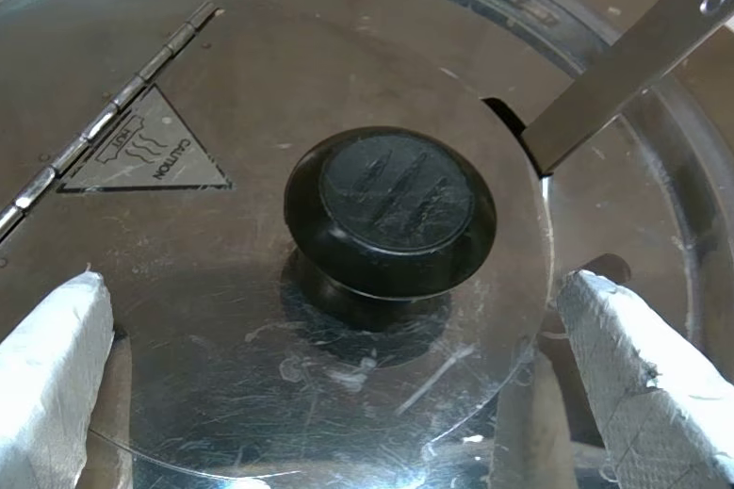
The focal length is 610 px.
Give your best guess for how wide the black knob near 389,216 is. In cm, please. Tell me briefly.
The width across the black knob near 389,216 works out to 4.3 cm.

How far does the camera sit from the black knob near 389,216 in cm? Tell me briefly.
The camera sees the black knob near 389,216 at a depth of 12.1 cm.

